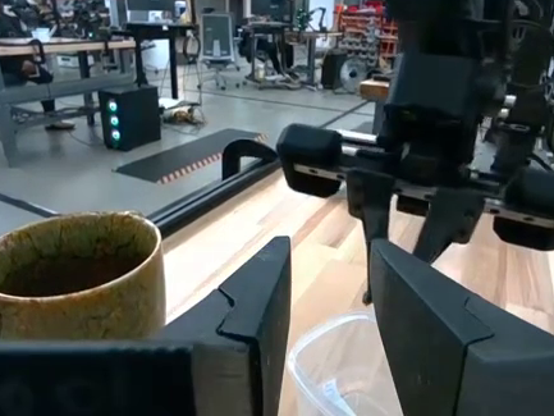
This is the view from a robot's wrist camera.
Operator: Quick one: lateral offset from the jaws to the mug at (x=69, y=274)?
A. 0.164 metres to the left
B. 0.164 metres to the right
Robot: A. 0.164 metres to the left
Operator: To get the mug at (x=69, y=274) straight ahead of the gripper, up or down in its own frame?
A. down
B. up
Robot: A. down
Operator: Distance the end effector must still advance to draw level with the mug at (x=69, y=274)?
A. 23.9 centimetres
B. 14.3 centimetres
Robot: B. 14.3 centimetres
